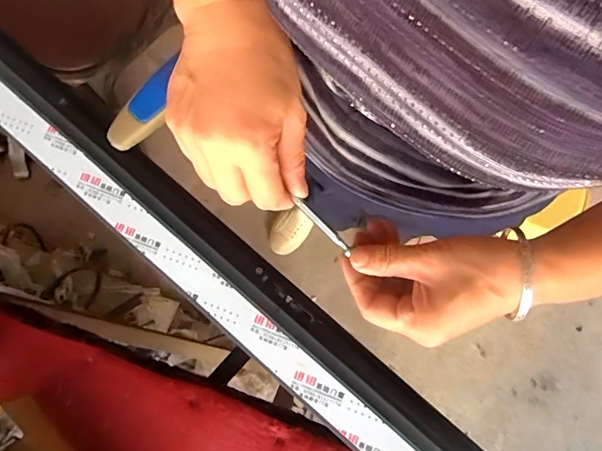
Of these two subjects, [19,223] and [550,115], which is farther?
[19,223]

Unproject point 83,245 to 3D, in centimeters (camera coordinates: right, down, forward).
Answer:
(-65.0, 5.9, 133.8)

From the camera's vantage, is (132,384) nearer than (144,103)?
No

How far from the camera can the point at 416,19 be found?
0.527 ft

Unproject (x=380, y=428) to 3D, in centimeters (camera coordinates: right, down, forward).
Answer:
(6.8, 17.3, 36.8)

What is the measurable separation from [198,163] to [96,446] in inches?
12.92

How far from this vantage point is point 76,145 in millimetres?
427

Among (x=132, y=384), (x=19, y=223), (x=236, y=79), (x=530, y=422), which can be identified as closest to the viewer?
(x=236, y=79)

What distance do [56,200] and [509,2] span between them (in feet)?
4.850

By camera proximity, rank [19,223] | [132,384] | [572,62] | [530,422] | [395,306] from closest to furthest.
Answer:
[572,62], [395,306], [132,384], [530,422], [19,223]

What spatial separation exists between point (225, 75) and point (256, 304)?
21.7 centimetres

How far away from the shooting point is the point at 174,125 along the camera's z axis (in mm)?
271

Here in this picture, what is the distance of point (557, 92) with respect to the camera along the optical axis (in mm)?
150

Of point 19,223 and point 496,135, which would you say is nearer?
point 496,135

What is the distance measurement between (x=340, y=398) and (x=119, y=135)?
0.272 metres

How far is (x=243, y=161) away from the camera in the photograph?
0.257 meters

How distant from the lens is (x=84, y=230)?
53.49 inches

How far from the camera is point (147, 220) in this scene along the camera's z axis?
0.411 metres

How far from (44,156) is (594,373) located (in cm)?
134.5

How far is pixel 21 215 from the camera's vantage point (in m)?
1.329

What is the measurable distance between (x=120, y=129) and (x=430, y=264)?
8.91 inches

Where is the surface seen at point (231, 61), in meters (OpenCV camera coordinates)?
(-0.038, -0.091, 0.243)

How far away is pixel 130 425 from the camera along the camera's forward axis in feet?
1.433
